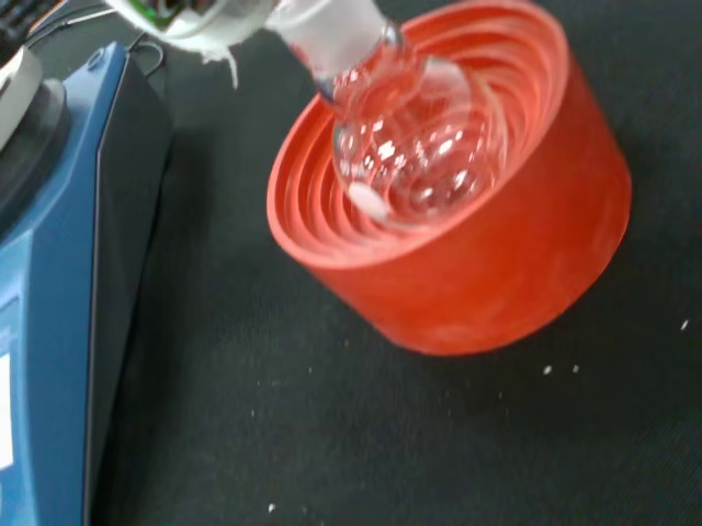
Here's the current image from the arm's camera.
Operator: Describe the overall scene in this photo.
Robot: A clear round glass flask sits in a red, ridged, bowl-like holder on a dark surface scattered with a few white specks. Part of a blue and dark device is visible along the left side, and a white object reaches in at the top near the flask's neck.
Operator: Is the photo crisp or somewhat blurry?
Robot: The photo is somewhat blurry.
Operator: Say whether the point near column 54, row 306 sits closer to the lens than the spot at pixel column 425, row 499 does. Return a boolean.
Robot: false
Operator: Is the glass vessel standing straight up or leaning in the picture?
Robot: It is leaning at an angle in the picture.
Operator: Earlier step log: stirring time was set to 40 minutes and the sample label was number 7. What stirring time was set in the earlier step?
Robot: The stirring time was set to 40 minutes.
